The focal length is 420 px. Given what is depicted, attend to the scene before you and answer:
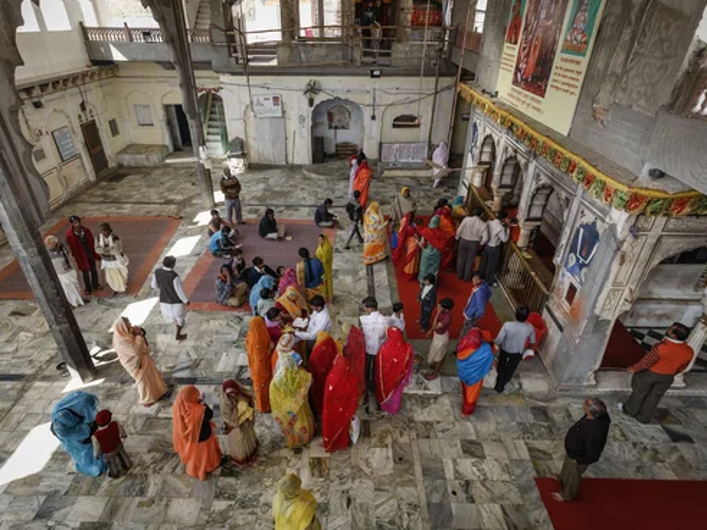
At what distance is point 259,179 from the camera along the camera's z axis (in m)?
14.3

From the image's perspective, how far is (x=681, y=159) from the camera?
408 centimetres

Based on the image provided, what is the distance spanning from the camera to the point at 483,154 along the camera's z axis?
33.5 feet

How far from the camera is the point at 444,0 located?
1542cm

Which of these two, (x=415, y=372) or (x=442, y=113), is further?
(x=442, y=113)

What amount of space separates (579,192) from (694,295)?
3.42m

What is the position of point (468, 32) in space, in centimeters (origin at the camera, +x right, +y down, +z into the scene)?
(296, -600, 1090)

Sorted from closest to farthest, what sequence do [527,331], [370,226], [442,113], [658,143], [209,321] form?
[658,143] < [527,331] < [209,321] < [370,226] < [442,113]

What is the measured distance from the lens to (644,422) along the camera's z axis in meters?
5.93

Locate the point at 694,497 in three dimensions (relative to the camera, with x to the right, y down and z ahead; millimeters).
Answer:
(3937, 2682, 5007)

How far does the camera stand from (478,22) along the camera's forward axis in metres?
15.6

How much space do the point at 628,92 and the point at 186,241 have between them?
921 centimetres

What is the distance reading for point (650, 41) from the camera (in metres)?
4.53

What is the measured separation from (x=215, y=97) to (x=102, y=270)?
35.4ft

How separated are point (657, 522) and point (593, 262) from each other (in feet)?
9.81

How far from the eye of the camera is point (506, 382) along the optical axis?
6288 mm

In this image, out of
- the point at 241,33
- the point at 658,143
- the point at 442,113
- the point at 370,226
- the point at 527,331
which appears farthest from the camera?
the point at 442,113

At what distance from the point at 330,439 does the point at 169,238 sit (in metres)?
7.38

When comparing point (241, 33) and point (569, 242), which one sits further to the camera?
point (241, 33)

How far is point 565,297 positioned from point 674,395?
2.15m

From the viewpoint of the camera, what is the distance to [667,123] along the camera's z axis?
4277 mm

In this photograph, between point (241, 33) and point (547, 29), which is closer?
point (547, 29)

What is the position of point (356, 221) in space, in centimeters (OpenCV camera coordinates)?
(6, -103, 988)
